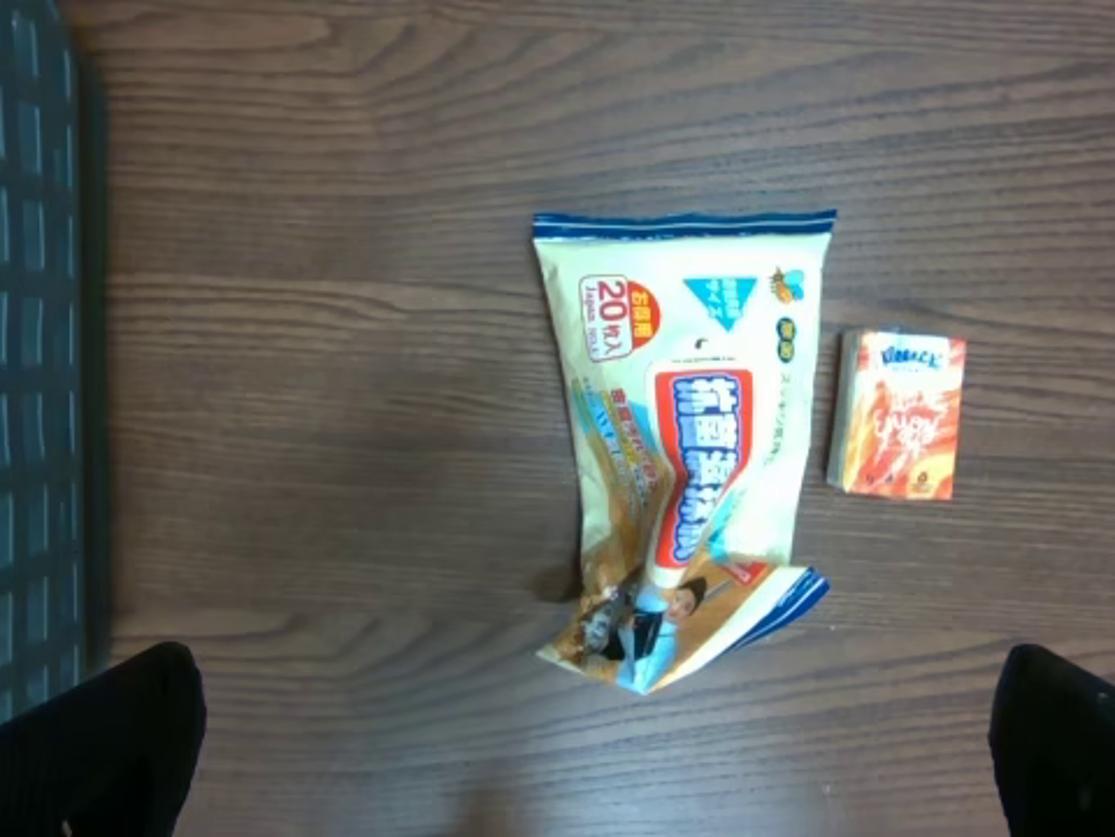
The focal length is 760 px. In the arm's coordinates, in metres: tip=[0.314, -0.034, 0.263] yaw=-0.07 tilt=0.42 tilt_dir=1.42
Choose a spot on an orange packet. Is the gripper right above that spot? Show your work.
Orange packet: at (893, 454)
Spot straight below the gripper: (559, 469)
Offset right in the image ≈ 0.151 m
Offset up in the image ≈ 0.012 m
Image right, in the arm's axes = (cos(yaw), sin(yaw)) = (cos(-0.07), sin(-0.07)) = (0.998, -0.070)
Image up, in the arm's axes = (-sin(yaw), cos(yaw)) = (0.070, 0.998)
Move = offset right × image right + offset up × image up = 0.151 × (0.998, -0.070) + 0.012 × (0.070, 0.998) = (0.152, 0.001) m
Goal = tip + move = (0.314, -0.034) + (0.152, 0.001) = (0.466, -0.033) m
Length of the move = √(0.152² + 0.001²) = 0.152 m
Lined up (within 0.02 m)? 0.152 ≥ 0.02, so no
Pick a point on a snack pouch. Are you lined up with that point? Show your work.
Snack pouch: at (681, 291)
Spot straight below the gripper: (559, 469)
Offset right in the image ≈ 0.051 m
Offset up in the image ≈ 0.082 m
Image right, in the arm's axes = (cos(yaw), sin(yaw)) = (cos(-0.07), sin(-0.07)) = (0.998, -0.070)
Image up, in the arm's axes = (-sin(yaw), cos(yaw)) = (0.070, 0.998)
Move = offset right × image right + offset up × image up = 0.051 × (0.998, -0.070) + 0.082 × (0.070, 0.998) = (0.057, 0.078) m
Goal = tip + move = (0.314, -0.034) + (0.057, 0.078) = (0.371, 0.044) m
Length of the move = √(0.057² + 0.078²) = 0.097 m
Lined up (within 0.02 m)? 0.097 ≥ 0.02, so no
